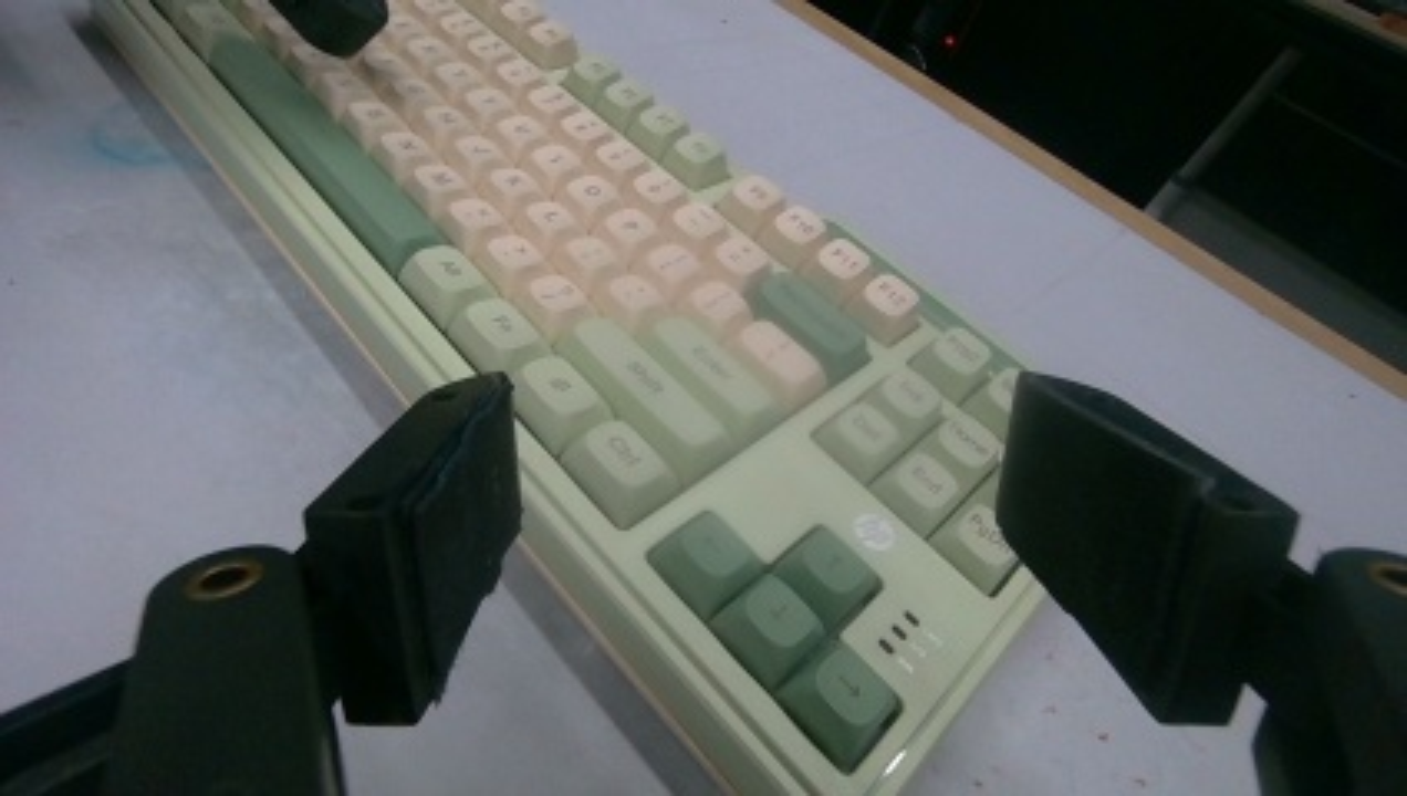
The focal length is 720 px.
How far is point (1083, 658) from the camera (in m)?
0.194
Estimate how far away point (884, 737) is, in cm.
14.0
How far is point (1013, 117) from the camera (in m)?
1.707
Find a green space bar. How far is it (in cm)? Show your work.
Position in the image: (353, 184)
Endpoints: (300, 169), (344, 129)
Span in pixels = sqrt((344 - 300)**2 + (169 - 129)**2) = 59 px
Real span ~ 1.8 cm
Depth = focal length * real span / span in pixels = 720 * 1.8 / 59 = 22.0 cm
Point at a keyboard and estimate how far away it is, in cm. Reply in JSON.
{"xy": [529, 233], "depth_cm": 20.8}
